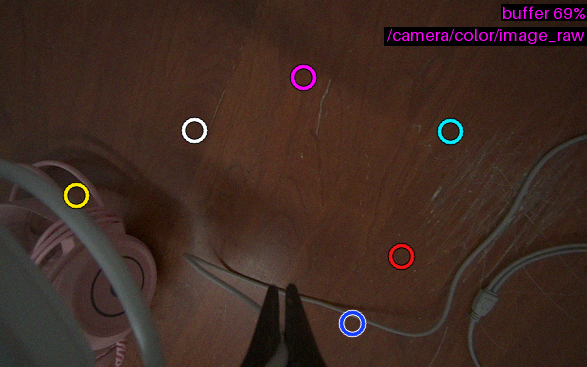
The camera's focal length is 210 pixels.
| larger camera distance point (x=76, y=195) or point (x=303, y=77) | point (x=76, y=195) |
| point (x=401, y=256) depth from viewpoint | 23 centimeters |
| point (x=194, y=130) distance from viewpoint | 23 centimeters |
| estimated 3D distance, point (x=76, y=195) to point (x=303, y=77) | 31 centimeters |
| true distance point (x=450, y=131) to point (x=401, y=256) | 13 centimeters |
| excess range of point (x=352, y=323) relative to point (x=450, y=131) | 4 centimeters |
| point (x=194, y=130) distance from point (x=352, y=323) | 28 centimeters |
